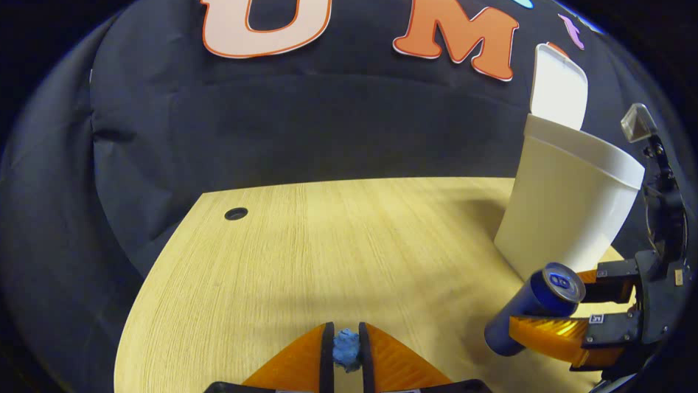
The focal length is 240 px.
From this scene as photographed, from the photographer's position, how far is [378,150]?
1.833ft

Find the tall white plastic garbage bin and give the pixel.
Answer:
[564,206]

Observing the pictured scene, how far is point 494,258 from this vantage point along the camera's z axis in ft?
1.165

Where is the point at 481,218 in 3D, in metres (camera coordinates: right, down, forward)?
(0.299, 0.047, 0.470)

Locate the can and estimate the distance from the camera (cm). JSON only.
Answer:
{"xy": [532, 307], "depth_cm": 13.3}

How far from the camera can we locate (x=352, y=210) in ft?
1.606

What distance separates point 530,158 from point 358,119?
35.6cm

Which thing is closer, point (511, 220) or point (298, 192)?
point (511, 220)

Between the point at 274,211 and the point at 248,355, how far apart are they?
0.330m

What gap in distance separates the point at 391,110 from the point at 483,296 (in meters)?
0.457

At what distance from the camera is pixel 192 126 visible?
1.349 ft

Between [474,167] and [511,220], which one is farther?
[474,167]

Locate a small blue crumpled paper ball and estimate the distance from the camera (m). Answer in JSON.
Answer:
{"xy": [346, 348], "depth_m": 0.092}

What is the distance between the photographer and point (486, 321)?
0.235m

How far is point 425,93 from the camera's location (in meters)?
0.484

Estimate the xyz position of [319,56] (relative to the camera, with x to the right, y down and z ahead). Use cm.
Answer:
(-5.5, -32.5, 39.6)

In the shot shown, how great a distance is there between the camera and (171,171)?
44.1 cm

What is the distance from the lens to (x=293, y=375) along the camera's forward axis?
6.2 cm

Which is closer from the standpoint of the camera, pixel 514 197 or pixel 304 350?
pixel 304 350

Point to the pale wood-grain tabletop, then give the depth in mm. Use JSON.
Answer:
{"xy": [314, 252], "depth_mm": 372}

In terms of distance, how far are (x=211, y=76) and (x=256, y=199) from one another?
33.6 cm
